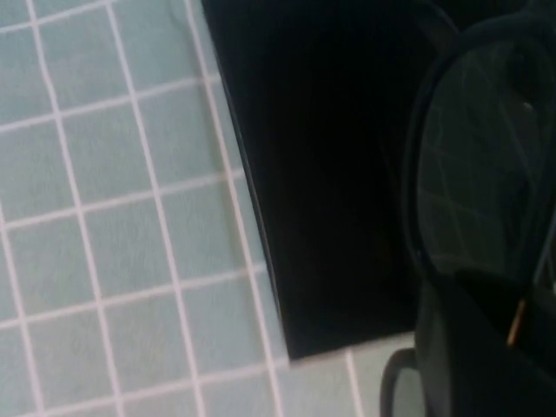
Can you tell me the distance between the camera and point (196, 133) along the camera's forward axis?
0.287m

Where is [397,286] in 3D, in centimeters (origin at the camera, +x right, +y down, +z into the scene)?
(5.9, 3.3, 25.8)

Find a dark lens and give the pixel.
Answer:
(473,174)

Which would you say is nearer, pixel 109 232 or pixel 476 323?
pixel 476 323

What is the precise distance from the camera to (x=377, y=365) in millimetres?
284

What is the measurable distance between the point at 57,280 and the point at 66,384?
5.5 cm

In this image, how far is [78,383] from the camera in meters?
0.280

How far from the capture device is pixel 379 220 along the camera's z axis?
25.9 centimetres

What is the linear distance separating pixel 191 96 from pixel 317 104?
0.237 ft

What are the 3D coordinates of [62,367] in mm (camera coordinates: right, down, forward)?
(-112, 78, 281)

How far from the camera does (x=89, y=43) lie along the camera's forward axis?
28.9cm

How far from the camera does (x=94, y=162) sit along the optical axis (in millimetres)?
286

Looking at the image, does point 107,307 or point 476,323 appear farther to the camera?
point 107,307

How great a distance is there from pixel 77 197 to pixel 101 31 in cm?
9.1

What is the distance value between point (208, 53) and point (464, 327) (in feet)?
0.771

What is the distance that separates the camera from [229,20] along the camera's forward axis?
267 mm

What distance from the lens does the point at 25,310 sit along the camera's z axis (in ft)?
0.924
